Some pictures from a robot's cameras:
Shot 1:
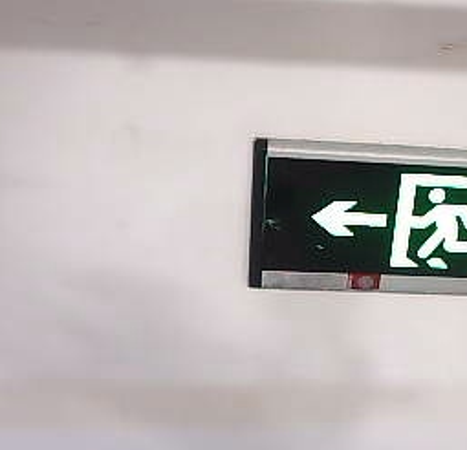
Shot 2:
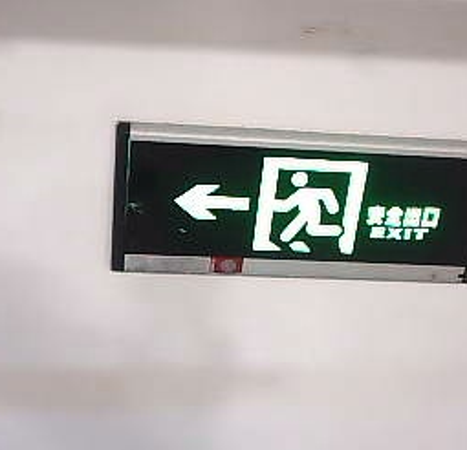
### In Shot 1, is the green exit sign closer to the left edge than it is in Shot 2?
no

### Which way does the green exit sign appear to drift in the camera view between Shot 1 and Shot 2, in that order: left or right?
left

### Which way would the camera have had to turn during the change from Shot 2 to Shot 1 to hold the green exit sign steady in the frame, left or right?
right

